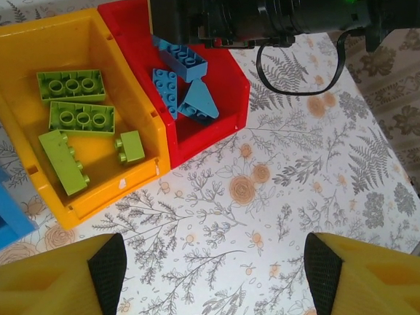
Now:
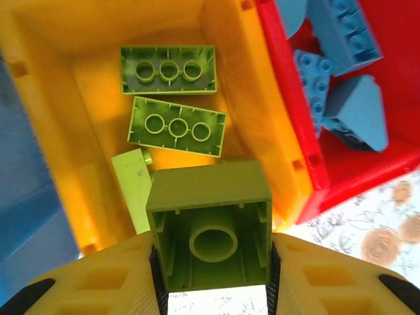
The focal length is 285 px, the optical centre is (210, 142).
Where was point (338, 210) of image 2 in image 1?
[206, 166]
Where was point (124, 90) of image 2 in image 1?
[43, 98]
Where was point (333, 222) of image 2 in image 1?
[205, 175]
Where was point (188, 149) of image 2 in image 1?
[92, 130]
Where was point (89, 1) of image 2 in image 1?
[19, 40]
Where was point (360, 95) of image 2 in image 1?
[195, 88]
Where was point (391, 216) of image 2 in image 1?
[244, 167]
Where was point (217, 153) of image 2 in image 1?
[112, 130]
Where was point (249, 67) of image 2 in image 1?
[117, 69]
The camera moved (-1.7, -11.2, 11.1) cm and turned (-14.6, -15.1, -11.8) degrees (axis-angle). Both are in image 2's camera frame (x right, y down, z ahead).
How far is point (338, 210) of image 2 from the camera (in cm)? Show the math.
In image 1: (206, 166)
Lens distortion: small
Without the rotation = (206, 166) rotated by (14.6, 15.1, 11.8) degrees = (286, 99)
Shift in y = 99 − 210 = -111 px
Pixels from centre = 99 − 142 = -43 px
Depth = (focal length × move down − pixels from centre × move ahead) ÷ shift = (285 × (-11.2) − (-43) × 11.1) ÷ (-111) = (-3192 − (-477.3)) ÷ (-111) = -2714.7 ÷ (-111) = 24.5 cm
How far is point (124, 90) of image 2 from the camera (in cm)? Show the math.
In image 1: (43, 98)
Lens distortion: small
Without the rotation = (43, 98) rotated by (14.6, 15.1, 11.8) degrees = (142, 2)
Shift in y = 2 − 90 = -88 px
Pixels from centre = 2 − 142 = -140 px
Depth = (focal length × move down − pixels from centre × move ahead) ÷ shift = (285 × (-11.2) − (-140) × 11.1) ÷ (-88) = (-3192 − (-1554)) ÷ (-88) = -1638 ÷ (-88) = 18.6 cm
